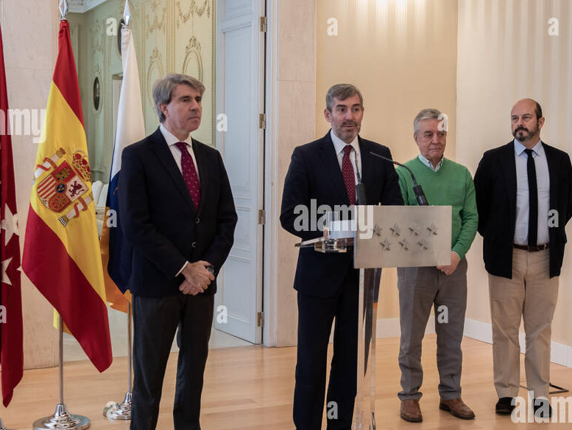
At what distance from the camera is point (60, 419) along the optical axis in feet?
15.8

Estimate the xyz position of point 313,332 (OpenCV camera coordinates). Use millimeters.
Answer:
(127, 530, 4042)

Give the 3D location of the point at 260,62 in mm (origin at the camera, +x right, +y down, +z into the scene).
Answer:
(-189, -1166, 6959)

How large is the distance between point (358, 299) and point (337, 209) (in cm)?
42

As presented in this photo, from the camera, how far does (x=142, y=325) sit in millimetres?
3763

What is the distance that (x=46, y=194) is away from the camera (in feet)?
15.4

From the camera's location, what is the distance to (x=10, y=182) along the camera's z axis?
15.3 feet

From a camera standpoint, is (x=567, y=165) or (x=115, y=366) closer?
(x=567, y=165)

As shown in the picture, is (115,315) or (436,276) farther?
(115,315)

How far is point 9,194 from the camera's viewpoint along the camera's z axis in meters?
4.64

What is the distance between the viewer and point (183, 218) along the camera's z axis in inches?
150

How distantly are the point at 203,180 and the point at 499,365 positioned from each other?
2.22 m

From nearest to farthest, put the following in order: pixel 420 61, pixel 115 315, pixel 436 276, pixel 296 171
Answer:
pixel 296 171 < pixel 436 276 < pixel 420 61 < pixel 115 315

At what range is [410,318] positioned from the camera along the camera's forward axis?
4915 millimetres

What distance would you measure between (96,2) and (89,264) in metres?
8.34

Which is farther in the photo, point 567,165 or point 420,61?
point 420,61

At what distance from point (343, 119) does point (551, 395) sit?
2513 mm

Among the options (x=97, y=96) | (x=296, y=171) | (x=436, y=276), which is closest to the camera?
(x=296, y=171)

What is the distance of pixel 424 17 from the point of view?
24.3 ft

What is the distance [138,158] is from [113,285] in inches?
62.9

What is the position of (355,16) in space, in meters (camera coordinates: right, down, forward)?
(0.55, -1.56, 7.15)

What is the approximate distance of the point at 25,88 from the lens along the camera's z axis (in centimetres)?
616

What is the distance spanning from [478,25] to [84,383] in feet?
13.5
